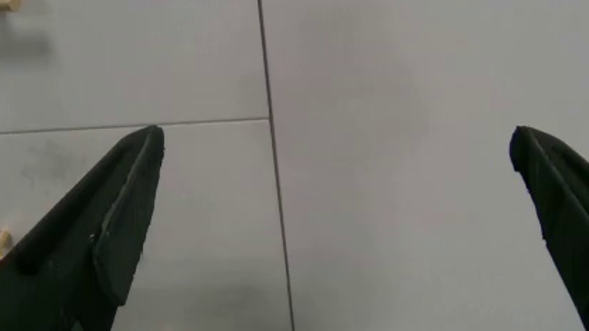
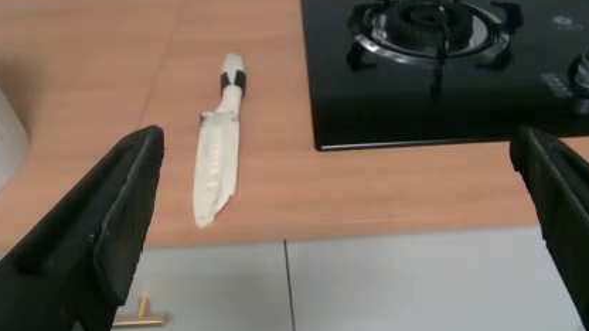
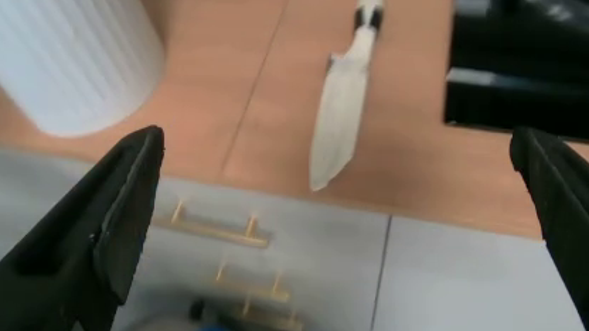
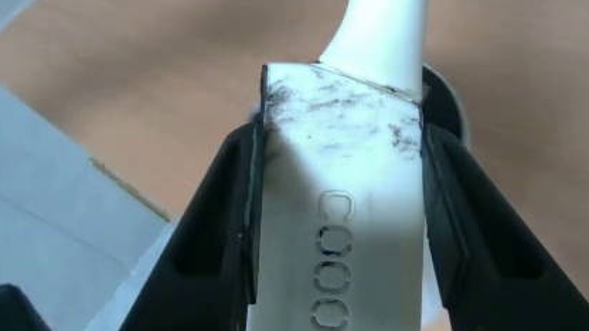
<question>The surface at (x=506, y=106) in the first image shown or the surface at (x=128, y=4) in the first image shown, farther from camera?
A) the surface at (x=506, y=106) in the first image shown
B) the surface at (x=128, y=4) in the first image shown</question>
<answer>A</answer>
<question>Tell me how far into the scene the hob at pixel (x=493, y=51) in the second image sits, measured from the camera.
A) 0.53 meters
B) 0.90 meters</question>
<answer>A</answer>
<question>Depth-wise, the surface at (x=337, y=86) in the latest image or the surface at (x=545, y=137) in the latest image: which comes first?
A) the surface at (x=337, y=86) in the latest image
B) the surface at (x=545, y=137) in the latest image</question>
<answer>A</answer>
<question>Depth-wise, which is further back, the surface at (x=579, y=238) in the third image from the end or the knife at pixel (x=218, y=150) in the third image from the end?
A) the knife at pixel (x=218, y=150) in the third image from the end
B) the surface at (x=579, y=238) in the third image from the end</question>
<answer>A</answer>
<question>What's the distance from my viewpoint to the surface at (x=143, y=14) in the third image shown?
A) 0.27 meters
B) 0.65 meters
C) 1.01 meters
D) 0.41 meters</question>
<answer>D</answer>
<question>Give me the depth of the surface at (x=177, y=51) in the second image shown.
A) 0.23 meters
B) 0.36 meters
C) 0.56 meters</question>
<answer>C</answer>
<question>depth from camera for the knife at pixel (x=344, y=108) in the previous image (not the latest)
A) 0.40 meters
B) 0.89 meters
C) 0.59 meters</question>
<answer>A</answer>
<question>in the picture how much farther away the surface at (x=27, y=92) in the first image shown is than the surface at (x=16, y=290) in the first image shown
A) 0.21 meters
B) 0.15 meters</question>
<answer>A</answer>
